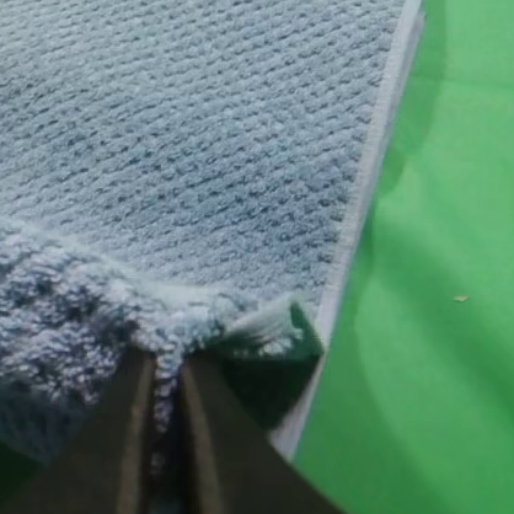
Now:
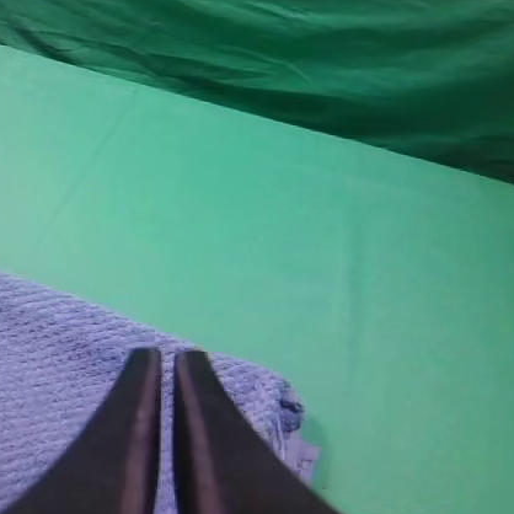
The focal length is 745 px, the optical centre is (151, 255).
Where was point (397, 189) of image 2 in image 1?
out of view
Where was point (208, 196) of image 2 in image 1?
out of view
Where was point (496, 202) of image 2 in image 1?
out of view
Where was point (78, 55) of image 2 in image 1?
out of view
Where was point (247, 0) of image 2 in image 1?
out of view
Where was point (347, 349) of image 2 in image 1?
out of view
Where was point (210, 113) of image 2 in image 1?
out of view
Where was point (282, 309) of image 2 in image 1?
out of view
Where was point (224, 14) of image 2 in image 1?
out of view
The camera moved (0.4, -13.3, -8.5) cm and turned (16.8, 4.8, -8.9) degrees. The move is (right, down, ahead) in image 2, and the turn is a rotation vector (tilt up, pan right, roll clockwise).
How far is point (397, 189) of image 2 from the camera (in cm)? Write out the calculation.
In image 1: out of view, so can't triangulate
Estimated depth ≈ 57.3 cm
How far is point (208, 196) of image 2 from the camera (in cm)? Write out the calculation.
In image 1: out of view, so can't triangulate
Estimated depth ≈ 56.9 cm
